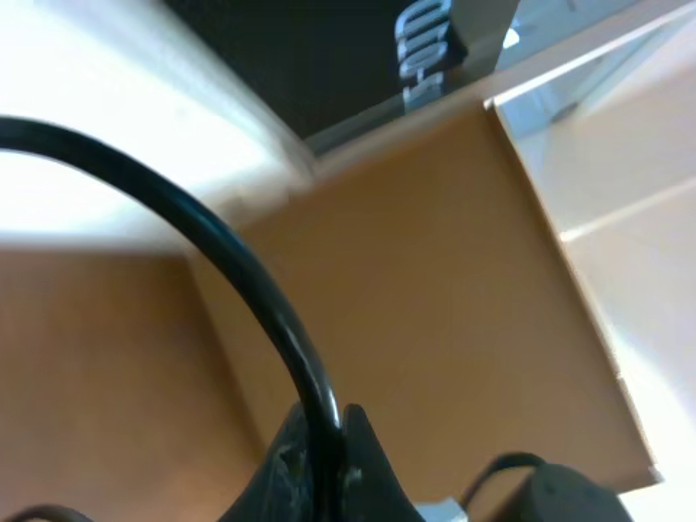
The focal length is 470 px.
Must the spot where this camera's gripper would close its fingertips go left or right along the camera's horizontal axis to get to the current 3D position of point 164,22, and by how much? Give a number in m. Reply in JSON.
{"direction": "left", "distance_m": 0.170}

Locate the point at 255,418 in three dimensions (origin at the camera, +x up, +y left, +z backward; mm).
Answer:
(-373, 219, -1108)

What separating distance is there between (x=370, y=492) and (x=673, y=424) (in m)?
2.74

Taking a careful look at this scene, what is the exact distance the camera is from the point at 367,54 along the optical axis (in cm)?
69.4

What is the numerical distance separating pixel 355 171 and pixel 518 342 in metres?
0.51

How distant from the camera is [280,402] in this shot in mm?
1102

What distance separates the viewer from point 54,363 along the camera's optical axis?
63.2 cm

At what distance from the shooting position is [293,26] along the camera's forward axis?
55.3 centimetres

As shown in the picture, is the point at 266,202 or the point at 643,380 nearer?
the point at 266,202

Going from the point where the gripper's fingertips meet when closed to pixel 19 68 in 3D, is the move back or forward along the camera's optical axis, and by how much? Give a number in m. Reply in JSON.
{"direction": "forward", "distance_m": 0.267}

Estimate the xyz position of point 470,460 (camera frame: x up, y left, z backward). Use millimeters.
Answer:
(-428, -262, -1012)

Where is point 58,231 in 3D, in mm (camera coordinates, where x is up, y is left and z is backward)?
(46, 450, -716)

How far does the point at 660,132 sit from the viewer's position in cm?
200.1

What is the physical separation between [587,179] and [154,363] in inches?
76.26

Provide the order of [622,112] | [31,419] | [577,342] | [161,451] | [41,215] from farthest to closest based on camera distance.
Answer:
[622,112] → [577,342] → [161,451] → [41,215] → [31,419]

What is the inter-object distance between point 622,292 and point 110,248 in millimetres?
2199

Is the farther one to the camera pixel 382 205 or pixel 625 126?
pixel 625 126

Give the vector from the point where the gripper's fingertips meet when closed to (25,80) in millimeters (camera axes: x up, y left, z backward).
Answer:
(183, 262, -282)

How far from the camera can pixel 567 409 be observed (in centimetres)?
97.6

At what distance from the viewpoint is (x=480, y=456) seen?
1.01 m

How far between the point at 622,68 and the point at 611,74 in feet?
0.19

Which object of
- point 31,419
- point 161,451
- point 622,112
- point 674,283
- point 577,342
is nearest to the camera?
point 31,419

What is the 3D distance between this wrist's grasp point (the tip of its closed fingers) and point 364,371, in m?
0.99

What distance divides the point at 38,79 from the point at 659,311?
2.52m

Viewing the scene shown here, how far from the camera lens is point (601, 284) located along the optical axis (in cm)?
222.7

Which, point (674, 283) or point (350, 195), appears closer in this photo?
point (350, 195)

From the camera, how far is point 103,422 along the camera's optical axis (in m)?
0.67
